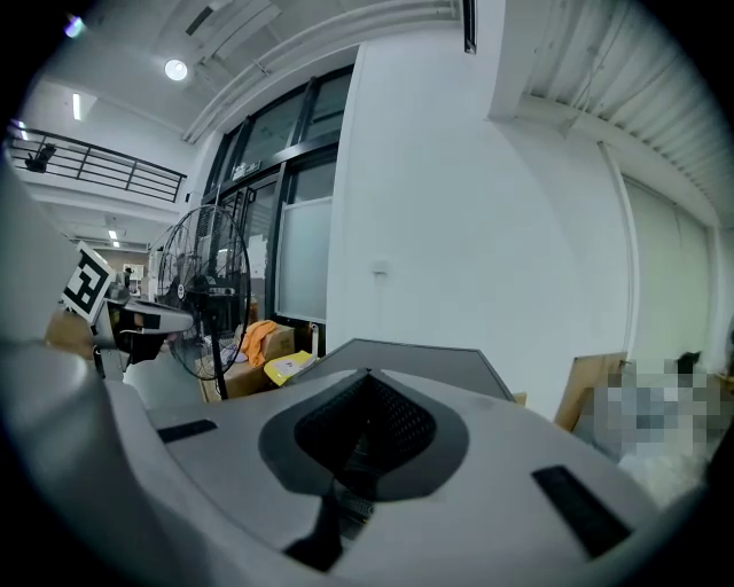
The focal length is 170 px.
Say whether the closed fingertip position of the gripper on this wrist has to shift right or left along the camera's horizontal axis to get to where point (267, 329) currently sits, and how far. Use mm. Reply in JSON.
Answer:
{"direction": "left", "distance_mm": 851}

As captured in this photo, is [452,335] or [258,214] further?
[258,214]

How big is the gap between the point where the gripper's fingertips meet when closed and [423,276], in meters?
0.94

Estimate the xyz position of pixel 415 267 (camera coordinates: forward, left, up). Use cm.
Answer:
(100.2, -26.5, 12.1)

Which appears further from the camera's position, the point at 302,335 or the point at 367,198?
the point at 302,335

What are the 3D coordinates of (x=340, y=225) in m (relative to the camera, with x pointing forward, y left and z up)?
(1.151, 0.213, 0.435)

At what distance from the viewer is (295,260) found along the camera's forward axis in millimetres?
1730

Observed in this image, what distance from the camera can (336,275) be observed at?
1159 millimetres

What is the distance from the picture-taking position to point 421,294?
3.251 feet

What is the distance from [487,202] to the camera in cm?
85.2

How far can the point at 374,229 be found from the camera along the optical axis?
3.560 feet

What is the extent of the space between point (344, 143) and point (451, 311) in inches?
58.03

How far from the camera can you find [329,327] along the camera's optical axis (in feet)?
3.87

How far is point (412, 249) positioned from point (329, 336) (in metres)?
0.80

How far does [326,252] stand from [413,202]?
932 millimetres

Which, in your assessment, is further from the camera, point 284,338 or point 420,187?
point 284,338

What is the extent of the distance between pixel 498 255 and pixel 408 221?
1.837ft

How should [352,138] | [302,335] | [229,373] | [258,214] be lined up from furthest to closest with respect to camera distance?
[258,214] > [302,335] > [352,138] > [229,373]

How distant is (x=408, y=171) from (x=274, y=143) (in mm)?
2542

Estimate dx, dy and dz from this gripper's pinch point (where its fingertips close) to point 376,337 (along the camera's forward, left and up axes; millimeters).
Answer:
(971, -44, -262)

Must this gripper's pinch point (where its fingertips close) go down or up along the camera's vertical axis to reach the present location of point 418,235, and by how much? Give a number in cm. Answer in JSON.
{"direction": "up", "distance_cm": 36.8}

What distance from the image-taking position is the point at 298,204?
1.73 meters

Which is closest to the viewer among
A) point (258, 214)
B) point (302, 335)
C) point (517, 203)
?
point (517, 203)

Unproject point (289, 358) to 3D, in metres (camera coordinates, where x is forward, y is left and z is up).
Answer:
(1.147, 0.592, -0.512)

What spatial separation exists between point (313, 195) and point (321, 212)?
327 millimetres

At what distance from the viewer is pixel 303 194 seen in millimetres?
1796

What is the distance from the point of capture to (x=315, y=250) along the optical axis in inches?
64.56
